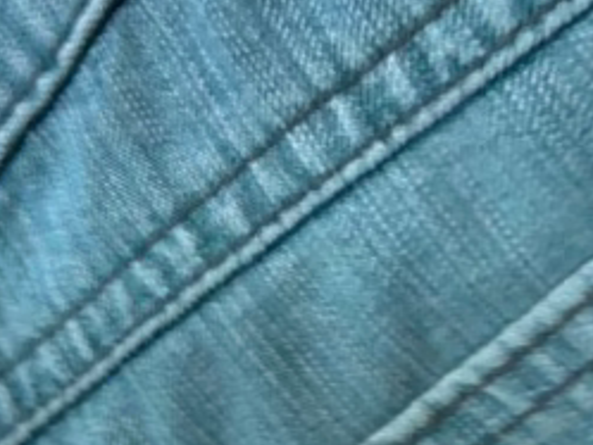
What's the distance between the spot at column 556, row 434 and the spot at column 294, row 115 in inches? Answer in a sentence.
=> They're about 2.0 in apart.
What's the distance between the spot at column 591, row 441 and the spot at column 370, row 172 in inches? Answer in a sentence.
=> They're about 1.7 in apart.
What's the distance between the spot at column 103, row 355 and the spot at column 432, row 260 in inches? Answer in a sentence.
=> They're about 1.8 in apart.
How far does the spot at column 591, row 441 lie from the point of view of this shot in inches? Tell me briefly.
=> Close to 3.4 in.
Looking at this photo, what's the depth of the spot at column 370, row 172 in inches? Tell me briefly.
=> Maybe 3.8 in.
